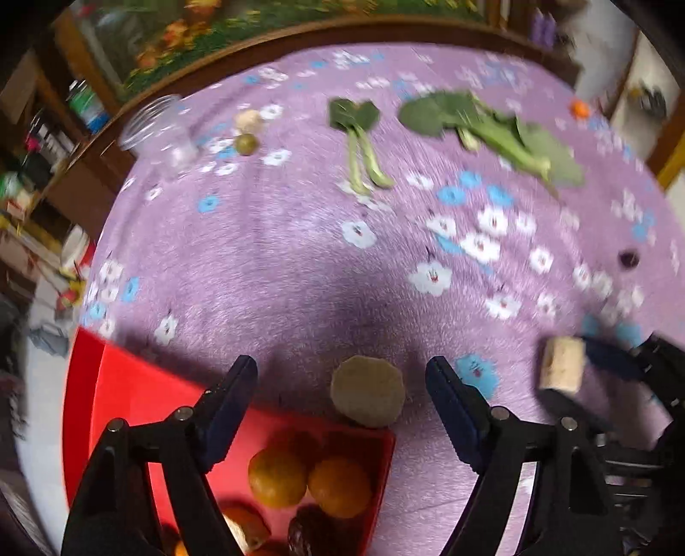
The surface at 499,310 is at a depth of 14.1 centimeters.
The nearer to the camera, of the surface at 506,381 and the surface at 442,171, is the surface at 506,381.
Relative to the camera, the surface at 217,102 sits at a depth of 29.3 centimeters.
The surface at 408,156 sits 20.0 centimeters from the camera.
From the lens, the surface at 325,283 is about 16.2 centimeters away.
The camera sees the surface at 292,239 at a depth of 17.7 centimeters.
